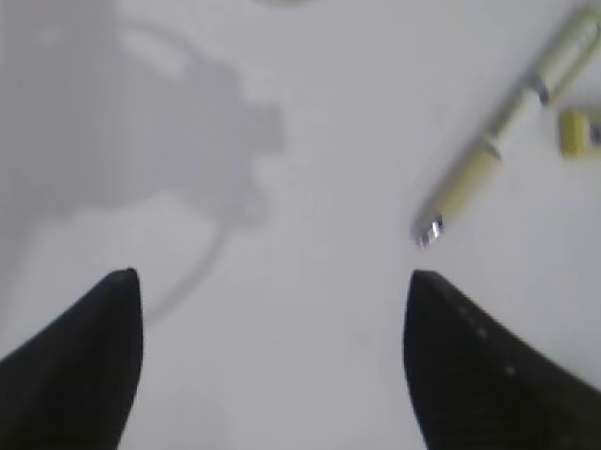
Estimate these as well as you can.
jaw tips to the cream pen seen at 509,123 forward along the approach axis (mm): 144
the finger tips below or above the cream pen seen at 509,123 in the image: below
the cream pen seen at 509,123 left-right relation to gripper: right
